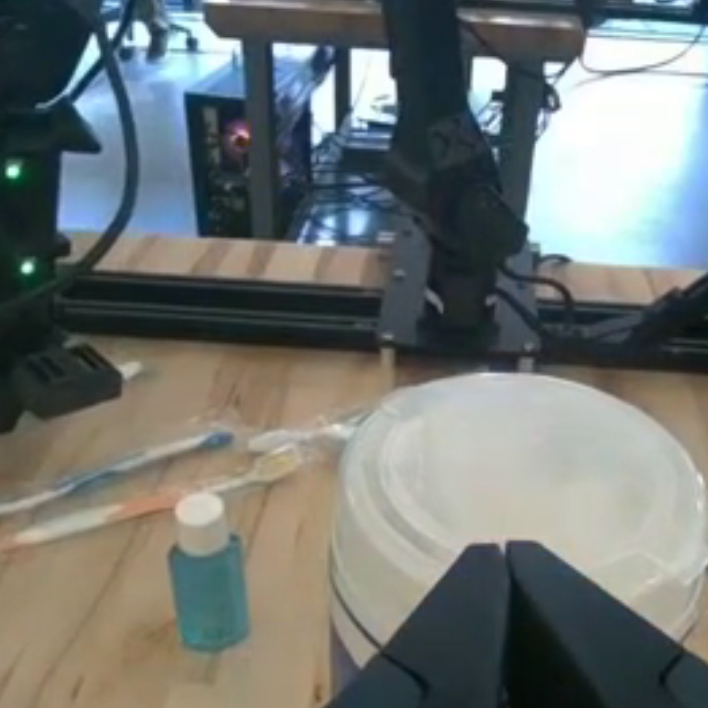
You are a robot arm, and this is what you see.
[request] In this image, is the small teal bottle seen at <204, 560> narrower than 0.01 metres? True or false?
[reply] false
